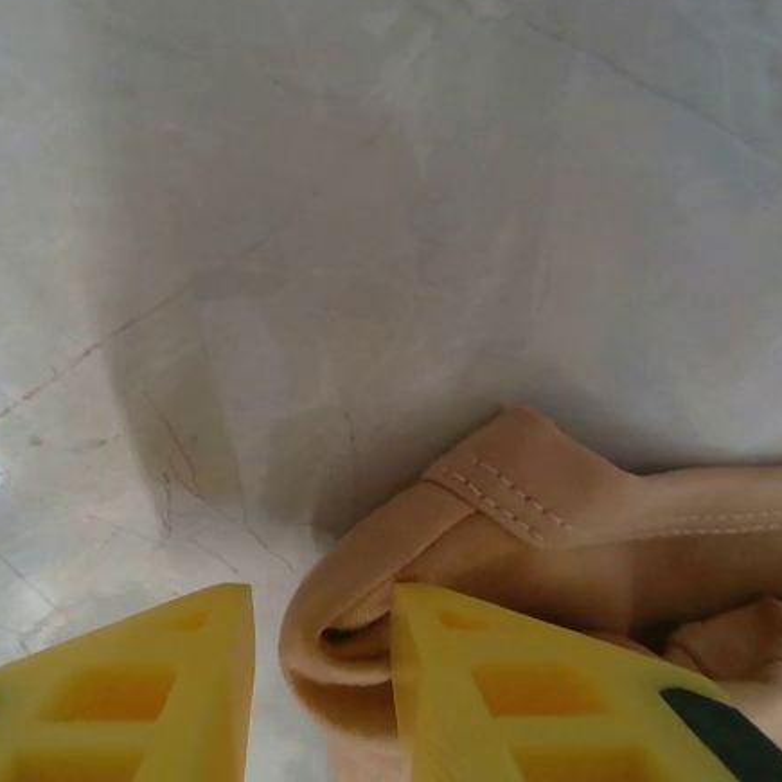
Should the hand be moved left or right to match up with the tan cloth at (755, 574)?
right

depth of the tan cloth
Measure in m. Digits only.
0.112

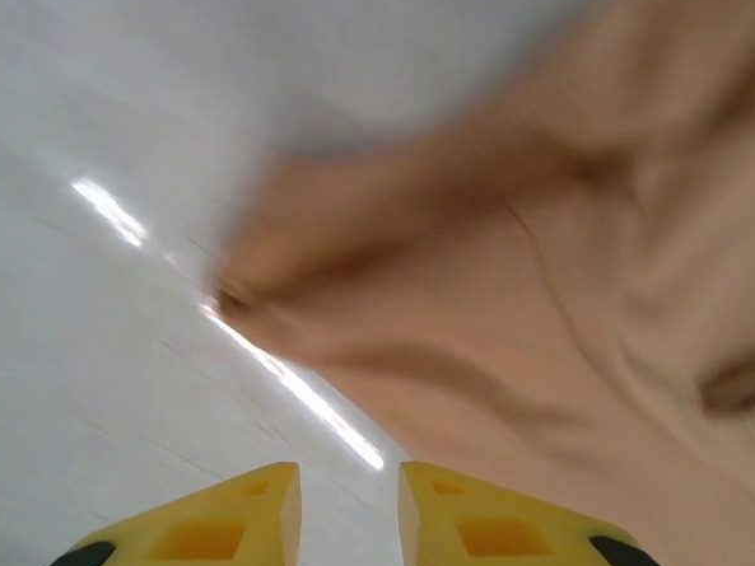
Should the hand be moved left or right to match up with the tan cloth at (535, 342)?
right

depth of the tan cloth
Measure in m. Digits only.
0.156

